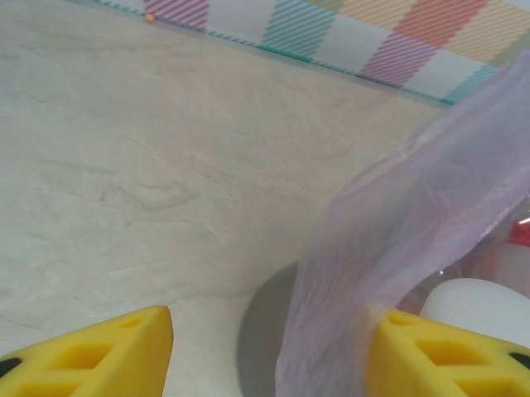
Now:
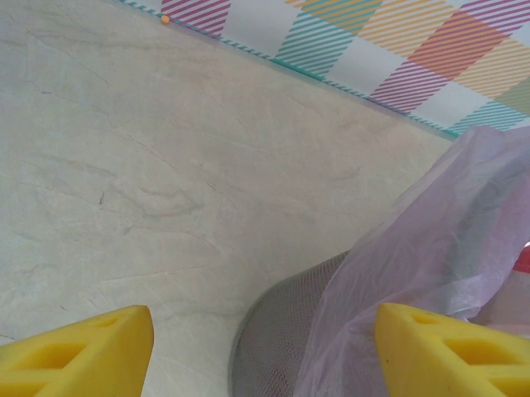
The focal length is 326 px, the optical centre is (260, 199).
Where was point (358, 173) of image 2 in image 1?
[351, 150]
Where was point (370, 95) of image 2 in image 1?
[360, 71]
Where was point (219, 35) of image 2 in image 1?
[204, 27]
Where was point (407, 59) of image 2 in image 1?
[392, 31]
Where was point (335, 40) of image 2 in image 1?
[318, 20]
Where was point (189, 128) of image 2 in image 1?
[180, 122]
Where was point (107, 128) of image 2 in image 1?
[102, 129]
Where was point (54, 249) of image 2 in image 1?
[63, 246]
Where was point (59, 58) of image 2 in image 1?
[51, 67]
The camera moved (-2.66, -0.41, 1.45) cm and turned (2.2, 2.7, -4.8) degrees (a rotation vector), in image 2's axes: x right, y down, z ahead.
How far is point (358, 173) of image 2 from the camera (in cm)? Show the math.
Match in image 1: (351, 150)
Lens distortion: small
With the camera's turn undone = (351, 150) rotated by (-2.2, -2.7, 4.8) degrees = (337, 170)
Parallax in x = 337 − 358 = -21 px
Pixels from centre = 337 − 260 = 77 px
Depth = (focal length × move right − pixels from centre × move ahead) ÷ parallax = (326 × (-2.66) − 77 × 1.45) ÷ (-21) = (-867.16 − 111.65) ÷ (-21) = -978.81 ÷ (-21) = 46.6 cm
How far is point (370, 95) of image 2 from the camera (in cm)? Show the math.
Match in image 1: (360, 71)
Lens distortion: small
With the camera's turn undone = (360, 71) rotated by (-2.2, -2.7, 4.8) degrees = (352, 95)
Parallax in x = 352 − 370 = -18 px
Pixels from centre = 352 − 260 = 92 px
Depth = (focal length × move right − pixels from centre × move ahead) ÷ parallax = (326 × (-2.66) − 92 × 1.45) ÷ (-18) = (-867.16 − 133.4) ÷ (-18) = -1000.56 ÷ (-18) = 55.6 cm
